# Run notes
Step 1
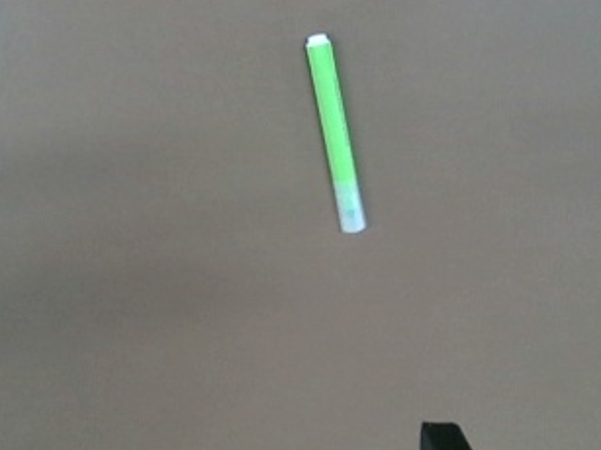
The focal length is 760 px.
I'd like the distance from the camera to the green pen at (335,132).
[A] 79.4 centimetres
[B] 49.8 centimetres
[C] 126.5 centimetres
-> [B] 49.8 centimetres
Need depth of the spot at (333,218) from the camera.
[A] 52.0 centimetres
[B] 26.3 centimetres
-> [A] 52.0 centimetres
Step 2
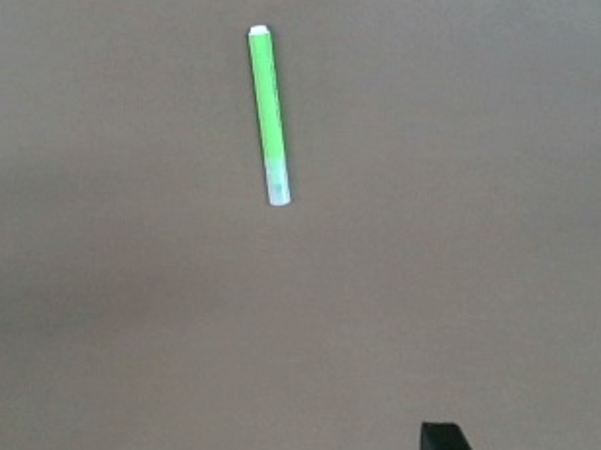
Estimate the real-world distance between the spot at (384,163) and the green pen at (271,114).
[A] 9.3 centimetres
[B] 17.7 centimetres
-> [A] 9.3 centimetres
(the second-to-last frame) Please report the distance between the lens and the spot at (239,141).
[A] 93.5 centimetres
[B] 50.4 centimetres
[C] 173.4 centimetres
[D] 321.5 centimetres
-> [B] 50.4 centimetres
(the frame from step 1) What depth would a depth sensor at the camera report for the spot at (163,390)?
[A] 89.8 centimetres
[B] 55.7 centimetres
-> [B] 55.7 centimetres
